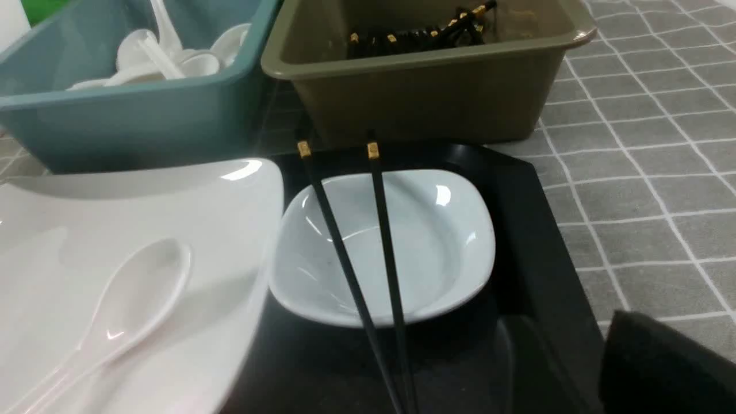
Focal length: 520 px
Quick check: how far is the dish @ column 437, row 248 from the surface at column 409, row 156? (Unit: mm) Answer in JSON.
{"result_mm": 103}

Quick check: how far is the surface at column 288, row 93 from the surface at column 286, row 388? (Unit: mm) Answer in JSON.
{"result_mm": 337}

Quick check: how far is the surface at column 7, row 41 from the surface at column 50, row 320? (Unit: mm) Answer in JSON.
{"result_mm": 367}

Quick check: how far is the surface at column 239, row 198 from the surface at column 161, row 236? (Unit: mm) Answer in JSON.
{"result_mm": 58}

